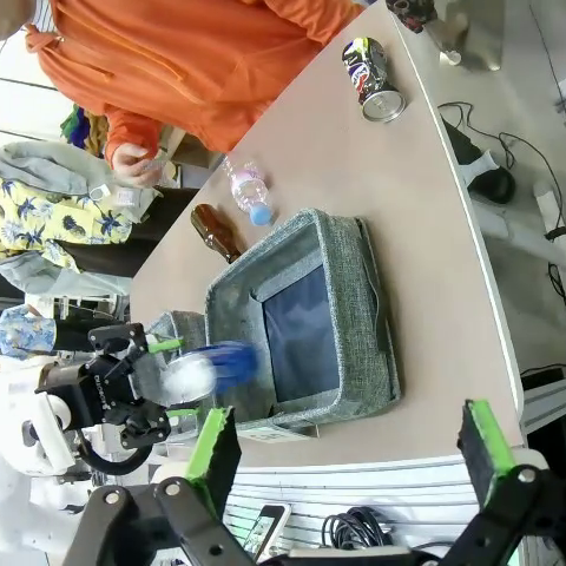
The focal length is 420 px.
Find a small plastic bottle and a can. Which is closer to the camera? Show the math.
Small plastic bottle: at (248, 183), depth ≈ 65.2 cm
Can: at (366, 61), depth ≈ 45.9 cm
Compare the depths: 45.9 < 65.2
Closer to the camera: can
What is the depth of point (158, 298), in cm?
106.4
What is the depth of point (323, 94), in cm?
58.9
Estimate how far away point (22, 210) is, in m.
1.083
